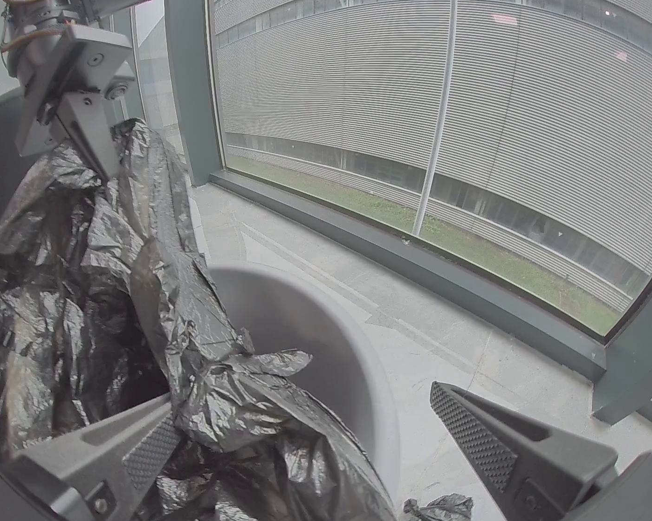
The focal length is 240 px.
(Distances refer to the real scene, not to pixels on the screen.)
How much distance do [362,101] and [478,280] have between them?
465mm

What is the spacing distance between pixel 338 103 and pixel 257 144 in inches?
14.81

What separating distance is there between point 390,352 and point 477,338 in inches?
6.82

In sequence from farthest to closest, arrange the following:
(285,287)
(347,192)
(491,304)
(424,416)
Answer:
(347,192) → (491,304) → (424,416) → (285,287)

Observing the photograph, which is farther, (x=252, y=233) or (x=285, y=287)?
(x=252, y=233)

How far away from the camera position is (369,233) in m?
0.57

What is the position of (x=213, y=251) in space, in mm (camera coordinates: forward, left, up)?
(581, 290, 25)

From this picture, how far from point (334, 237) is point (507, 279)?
0.42 m

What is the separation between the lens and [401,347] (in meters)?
0.38

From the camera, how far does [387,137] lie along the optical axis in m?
0.50

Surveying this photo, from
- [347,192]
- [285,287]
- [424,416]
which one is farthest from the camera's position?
[347,192]

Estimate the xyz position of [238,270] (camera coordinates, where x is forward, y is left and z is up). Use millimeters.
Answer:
(175, 66, -8)

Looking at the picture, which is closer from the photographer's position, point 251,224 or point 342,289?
point 342,289

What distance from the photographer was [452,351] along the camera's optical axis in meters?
0.37

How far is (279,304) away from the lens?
0.17 m

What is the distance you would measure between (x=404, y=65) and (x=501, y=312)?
516 millimetres

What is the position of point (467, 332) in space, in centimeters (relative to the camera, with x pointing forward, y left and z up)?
(39.8, -26.2, -13.1)

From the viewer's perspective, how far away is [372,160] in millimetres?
551

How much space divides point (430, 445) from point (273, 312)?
283 mm

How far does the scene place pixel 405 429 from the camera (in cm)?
27.6

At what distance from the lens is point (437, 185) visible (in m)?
0.48

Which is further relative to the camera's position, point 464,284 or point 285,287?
point 464,284

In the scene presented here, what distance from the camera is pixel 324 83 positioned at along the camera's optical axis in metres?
0.53
